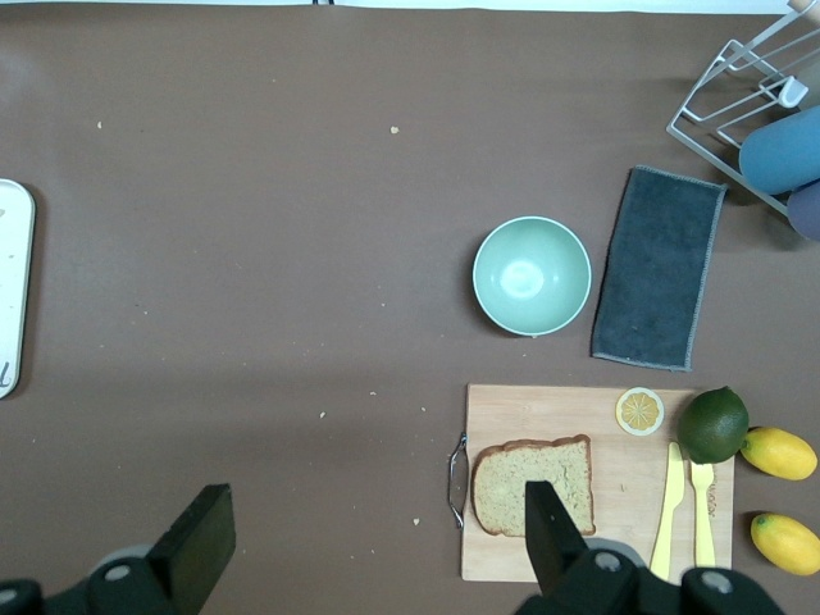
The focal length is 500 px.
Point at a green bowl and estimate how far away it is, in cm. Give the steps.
Pixel: (531, 269)
Edge pixels: (473, 276), (591, 276)
Size in pixels = 591 - 473 = 118 px
Real size ≈ 13.2 cm
Distance from the camera = focal length * real size / size in pixels = 500 * 13.2 / 118 = 55.9 cm
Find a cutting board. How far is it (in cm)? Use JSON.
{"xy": [502, 413], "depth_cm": 59.4}
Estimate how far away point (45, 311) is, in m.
0.593
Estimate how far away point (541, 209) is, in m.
0.606
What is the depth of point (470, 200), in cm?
60.5
